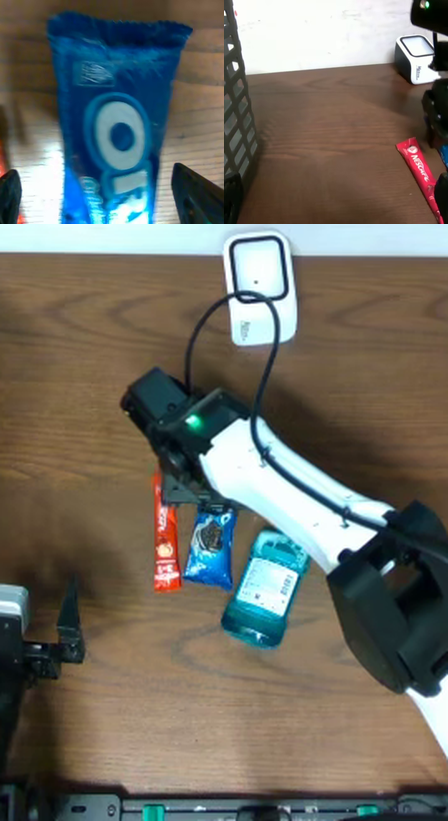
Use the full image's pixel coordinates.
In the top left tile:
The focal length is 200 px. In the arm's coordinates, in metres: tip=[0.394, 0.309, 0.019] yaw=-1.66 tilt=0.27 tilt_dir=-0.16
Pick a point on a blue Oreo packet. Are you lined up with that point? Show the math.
Blue Oreo packet: pixel (119, 124)
Spot straight below the gripper: (91, 185)
Gap right in the picture ≈ 0.011 m
Gap up in the picture ≈ 0.031 m
Picture right, in the arm's axes = (cos(yaw), sin(yaw)) = (cos(-1.66), sin(-1.66)) = (-0.089, -0.996)
Picture up, in the arm's axes = (-sin(yaw), cos(yaw)) = (0.996, -0.089)
Move = gap right × picture right + gap up × picture up = 0.011 × (-0.089, -0.996) + 0.031 × (0.996, -0.089) = (0.030, -0.014) m
New position = tip + move = (0.394, 0.309) + (0.030, -0.014) = (0.424, 0.295) m
Distance to move = √(0.030² + (-0.014)²) = 0.033 m
Lined up (within 0.02 m)? 0.033 ≥ 0.02, so no
